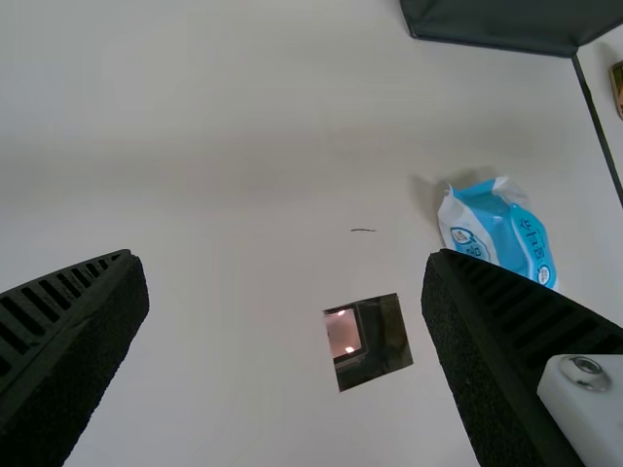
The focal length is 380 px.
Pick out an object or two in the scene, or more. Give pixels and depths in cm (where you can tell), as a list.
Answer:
- scanner window [375, 341]
- pack [501, 233]: 29.8 cm

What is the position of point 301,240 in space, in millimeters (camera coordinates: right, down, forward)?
(-8, 10, 290)

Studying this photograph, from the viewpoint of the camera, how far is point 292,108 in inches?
12.33

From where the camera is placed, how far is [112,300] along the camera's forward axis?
0.095 m

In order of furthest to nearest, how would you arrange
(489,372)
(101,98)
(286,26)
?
(286,26) → (101,98) → (489,372)

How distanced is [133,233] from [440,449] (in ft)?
0.932

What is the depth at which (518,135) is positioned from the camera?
0.424 meters

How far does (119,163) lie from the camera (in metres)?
0.250

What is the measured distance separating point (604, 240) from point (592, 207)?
0.042 metres

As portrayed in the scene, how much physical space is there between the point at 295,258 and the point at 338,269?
37mm

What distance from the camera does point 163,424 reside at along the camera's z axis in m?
0.228

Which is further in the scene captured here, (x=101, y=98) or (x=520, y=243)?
(x=520, y=243)

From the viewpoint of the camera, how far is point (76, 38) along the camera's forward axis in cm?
25.6

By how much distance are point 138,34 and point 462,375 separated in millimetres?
303

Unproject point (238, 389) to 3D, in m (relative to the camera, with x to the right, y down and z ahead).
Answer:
(-0.048, 0.107, 0.249)

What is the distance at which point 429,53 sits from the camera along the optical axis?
15.53 inches

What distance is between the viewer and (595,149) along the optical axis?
0.484 m

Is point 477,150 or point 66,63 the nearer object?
point 66,63
